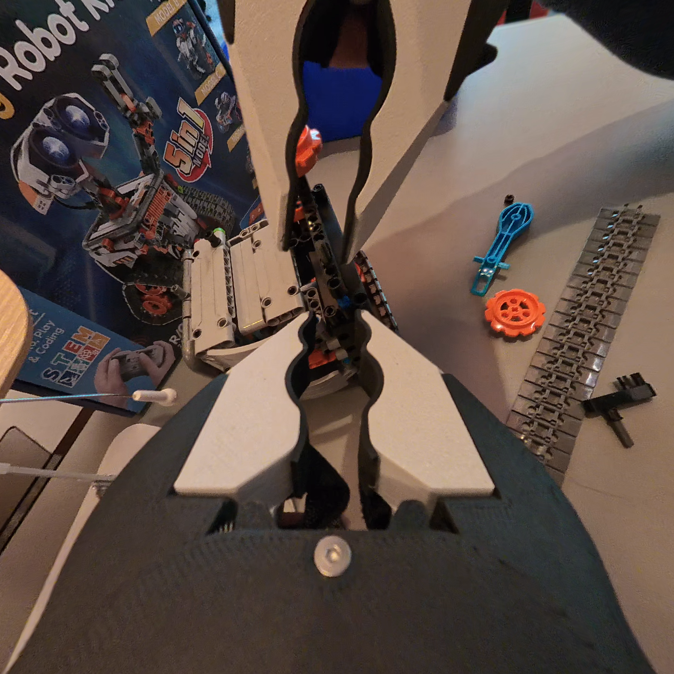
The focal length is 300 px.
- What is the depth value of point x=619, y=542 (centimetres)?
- Depth: 16.5 cm.
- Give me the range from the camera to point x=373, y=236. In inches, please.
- About 12.5 in from the camera.
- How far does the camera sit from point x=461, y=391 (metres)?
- Approximately 0.087 m.
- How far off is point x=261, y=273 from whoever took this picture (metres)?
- Approximately 0.180 m.
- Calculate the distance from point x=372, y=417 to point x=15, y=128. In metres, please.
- Just about 0.276 m.
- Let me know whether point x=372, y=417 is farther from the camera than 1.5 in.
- yes
